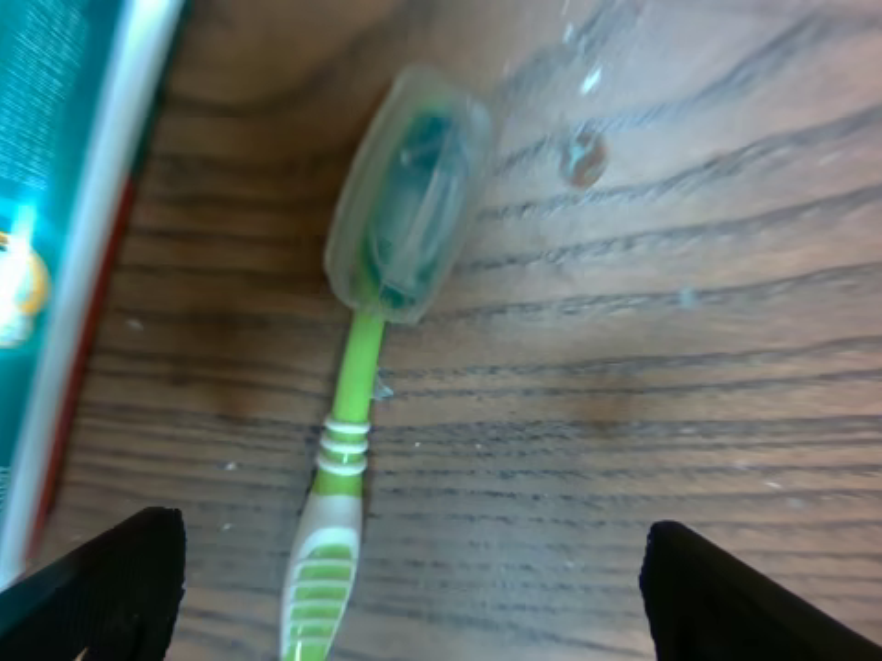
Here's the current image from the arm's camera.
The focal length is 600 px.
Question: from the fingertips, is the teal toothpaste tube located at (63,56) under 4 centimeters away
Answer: No.

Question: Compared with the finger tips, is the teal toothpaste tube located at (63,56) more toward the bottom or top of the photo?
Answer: Top.

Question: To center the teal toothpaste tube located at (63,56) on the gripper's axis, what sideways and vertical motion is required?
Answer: 5.2 centimeters to the left and 7.0 centimeters up.

